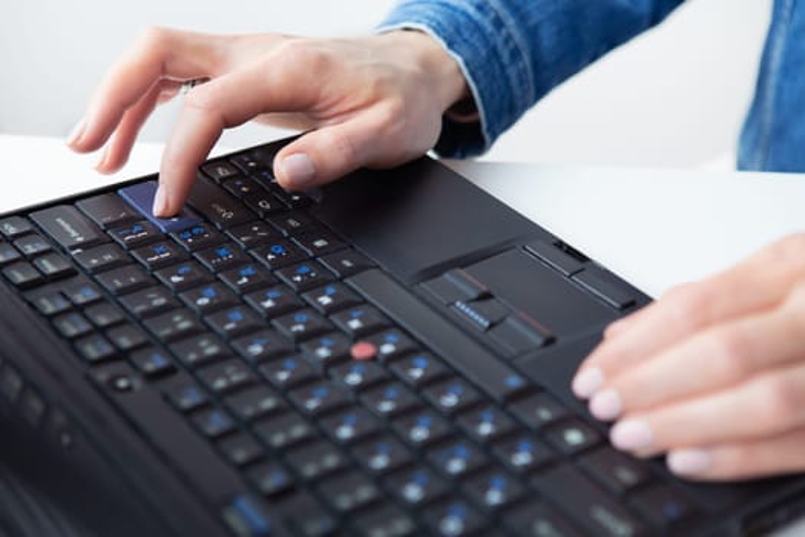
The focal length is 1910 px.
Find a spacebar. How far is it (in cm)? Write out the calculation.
Position in the image: (439, 335)
Endpoints: (358, 275), (519, 392)
Size in pixels = sqrt((519 - 358)^2 + (392 - 275)^2) = 199 px
Physical size ≈ 7.2 cm
Depth = focal length * physical size / size in pixels = 1910 * 7.2 / 199 = 69.1 cm
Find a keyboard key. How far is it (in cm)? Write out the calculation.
Position in the image: (146, 204)
Endpoints: (123, 187), (189, 226)
Size in pixels = sqrt((189 - 123)^2 + (226 - 187)^2) = 77 px
Physical size ≈ 3.1 cm
Depth = focal length * physical size / size in pixels = 1910 * 3.1 / 77 = 76.9 cm
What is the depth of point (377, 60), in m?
0.858
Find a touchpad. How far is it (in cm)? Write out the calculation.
Position in the image: (542, 293)
Endpoints: (477, 263), (609, 321)
Size in pixels = sqrt((609 - 477)^2 + (321 - 263)^2) = 144 px
Physical size ≈ 5.5 cm
Depth = focal length * physical size / size in pixels = 1910 * 5.5 / 144 = 73.0 cm
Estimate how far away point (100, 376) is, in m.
0.670
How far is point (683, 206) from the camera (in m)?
0.821
